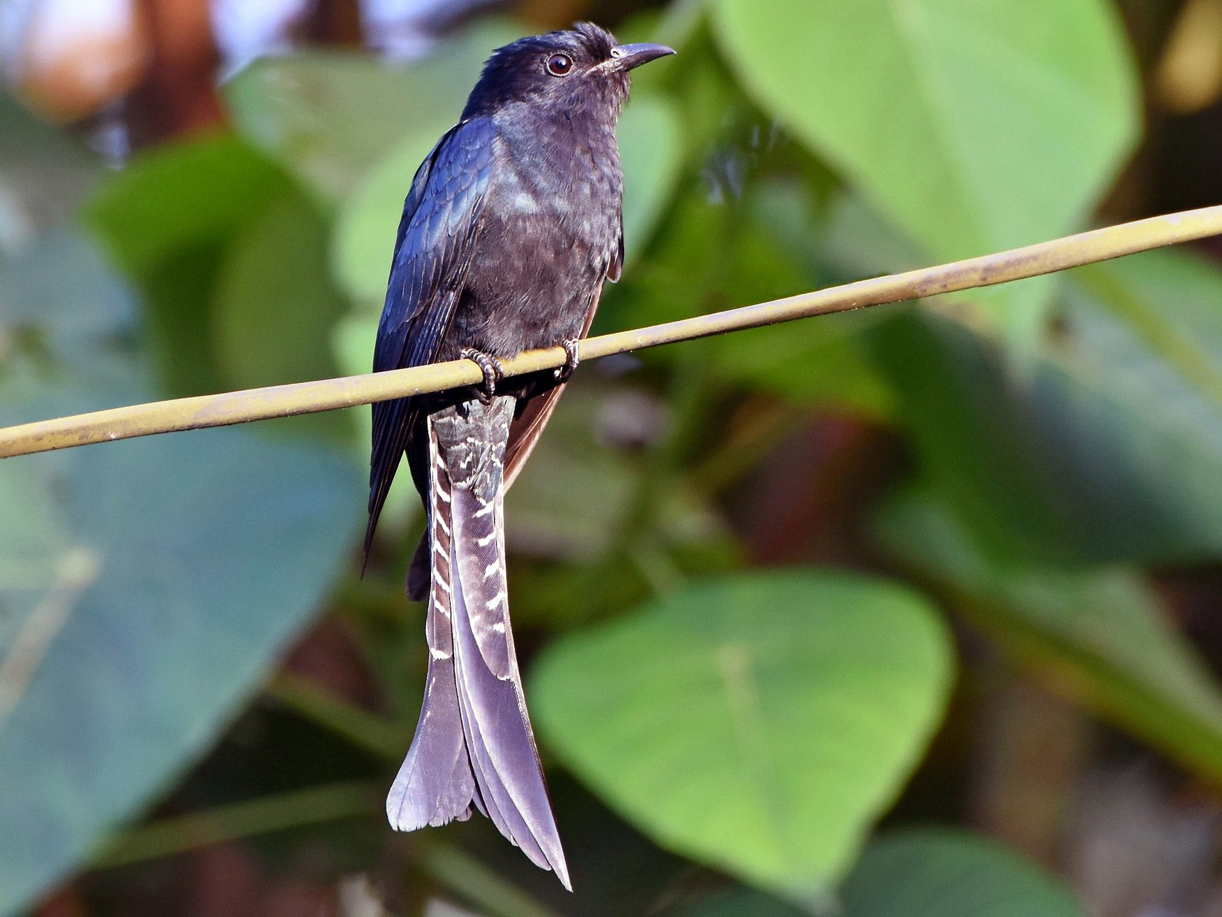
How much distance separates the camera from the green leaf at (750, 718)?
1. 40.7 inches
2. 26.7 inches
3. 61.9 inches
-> 2
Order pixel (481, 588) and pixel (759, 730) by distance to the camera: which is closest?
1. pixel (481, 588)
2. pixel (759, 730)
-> 1
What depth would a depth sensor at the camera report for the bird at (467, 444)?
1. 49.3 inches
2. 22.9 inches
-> 2
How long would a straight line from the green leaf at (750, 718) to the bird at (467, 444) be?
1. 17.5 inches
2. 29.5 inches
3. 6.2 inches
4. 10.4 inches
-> 3
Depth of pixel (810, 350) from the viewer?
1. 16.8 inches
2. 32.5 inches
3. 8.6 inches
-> 2
